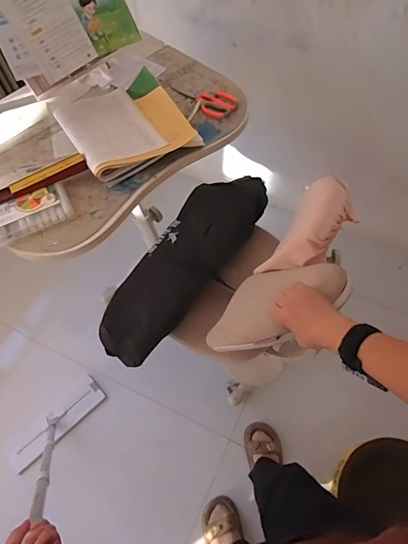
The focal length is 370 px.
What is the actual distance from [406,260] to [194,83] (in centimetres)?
120.0

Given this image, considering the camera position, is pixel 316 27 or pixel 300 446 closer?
pixel 316 27

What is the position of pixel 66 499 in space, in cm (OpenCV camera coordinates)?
(-48.5, 80.3, 132.3)

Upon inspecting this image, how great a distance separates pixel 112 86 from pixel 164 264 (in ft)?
1.769

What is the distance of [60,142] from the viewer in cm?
96.5

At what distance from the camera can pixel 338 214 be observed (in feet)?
2.252

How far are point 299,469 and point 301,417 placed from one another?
574mm

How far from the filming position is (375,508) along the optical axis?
3.769 feet

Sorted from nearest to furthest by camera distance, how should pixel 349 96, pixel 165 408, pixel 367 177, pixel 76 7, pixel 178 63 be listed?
pixel 76 7
pixel 178 63
pixel 349 96
pixel 165 408
pixel 367 177

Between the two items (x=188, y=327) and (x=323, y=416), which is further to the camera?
(x=323, y=416)

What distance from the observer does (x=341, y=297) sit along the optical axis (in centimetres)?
62.4

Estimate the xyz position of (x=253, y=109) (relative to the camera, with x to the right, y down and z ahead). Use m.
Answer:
(0.198, -0.652, 1.503)

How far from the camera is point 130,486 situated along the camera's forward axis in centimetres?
138.6

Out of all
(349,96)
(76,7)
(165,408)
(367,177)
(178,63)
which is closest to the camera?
(76,7)

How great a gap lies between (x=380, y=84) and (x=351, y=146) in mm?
304

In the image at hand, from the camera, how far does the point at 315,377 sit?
1.425 metres

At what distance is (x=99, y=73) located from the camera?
1.085 meters

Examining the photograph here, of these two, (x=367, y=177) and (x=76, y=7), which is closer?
(x=76, y=7)

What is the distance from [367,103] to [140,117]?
33.55 inches

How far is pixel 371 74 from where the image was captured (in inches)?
48.28

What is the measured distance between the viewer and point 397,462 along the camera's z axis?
1161 millimetres

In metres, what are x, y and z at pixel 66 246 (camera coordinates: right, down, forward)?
(-0.309, -0.059, 0.845)

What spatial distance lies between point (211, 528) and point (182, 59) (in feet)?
4.736
